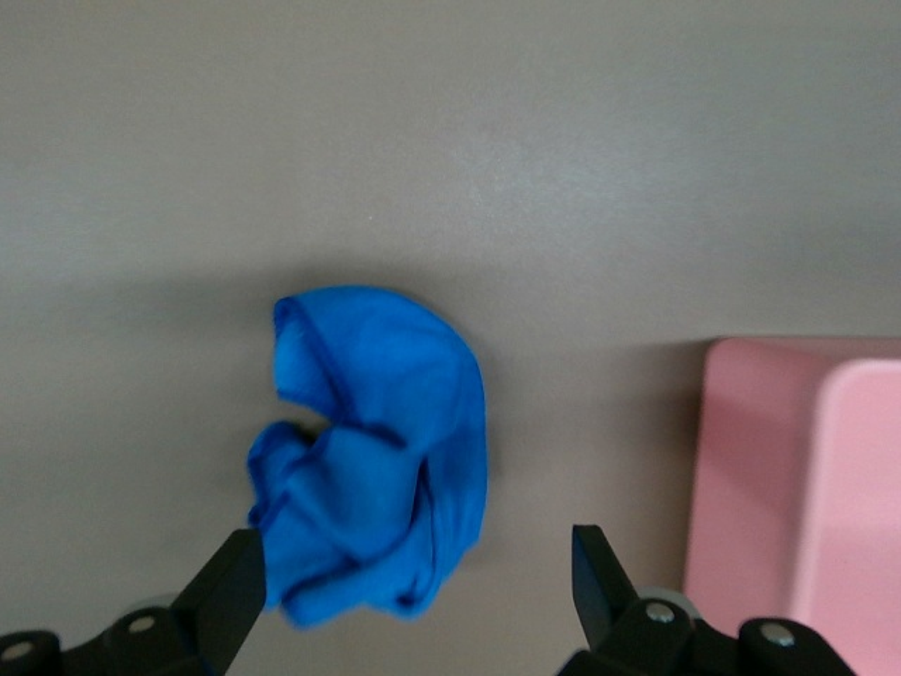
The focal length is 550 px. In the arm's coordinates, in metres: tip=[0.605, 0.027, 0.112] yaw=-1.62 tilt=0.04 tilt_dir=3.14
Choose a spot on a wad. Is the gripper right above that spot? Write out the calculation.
Wad: at (375, 459)
Going straight down, the gripper lands at: (427, 445)
Error right in the image ~ -0.024 m
Error up in the image ~ -0.006 m
Image right, in the arm's axes = (cos(yaw), sin(yaw)) = (cos(-1.62), sin(-1.62)) = (-0.049, -0.999)
Image up, in the arm's axes = (-sin(yaw), cos(yaw)) = (0.999, -0.049)
Move = error right * image right + error up * image up = -0.024 * (-0.049, -0.999) + (-0.006) * (0.999, -0.049) = (-0.005, 0.024) m
Target = tip + move = (0.605, 0.027) + (-0.005, 0.024) = (0.600, 0.051) m
Length of the move = sqrt((-0.005)**2 + 0.024**2) = 0.025 m
Lined up (within 0.02 m)? 0.025 >= 0.02, so no
